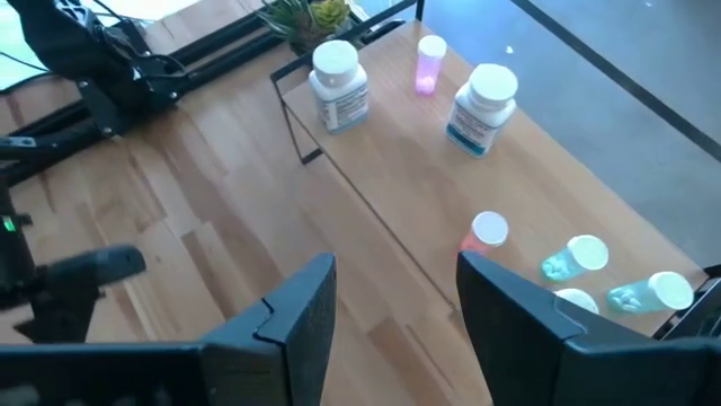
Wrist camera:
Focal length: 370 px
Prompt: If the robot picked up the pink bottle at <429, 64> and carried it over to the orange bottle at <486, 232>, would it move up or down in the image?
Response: down

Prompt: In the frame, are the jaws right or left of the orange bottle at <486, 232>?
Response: left

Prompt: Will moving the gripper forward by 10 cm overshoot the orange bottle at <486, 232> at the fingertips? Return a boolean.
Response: false

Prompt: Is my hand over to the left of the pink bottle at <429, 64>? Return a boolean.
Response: true

